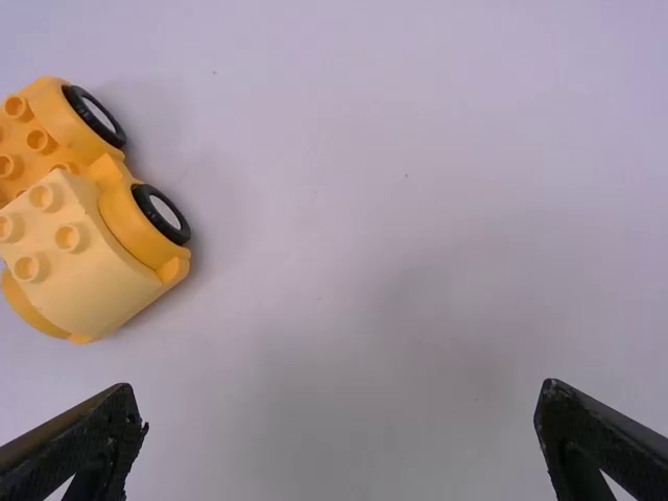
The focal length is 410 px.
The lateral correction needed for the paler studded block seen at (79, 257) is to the left.
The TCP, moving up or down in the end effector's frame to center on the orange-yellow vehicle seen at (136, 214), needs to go 2.6 cm up.
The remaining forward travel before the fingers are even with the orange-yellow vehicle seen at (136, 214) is 5.7 cm.
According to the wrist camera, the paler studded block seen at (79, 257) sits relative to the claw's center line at 1.6 cm up.
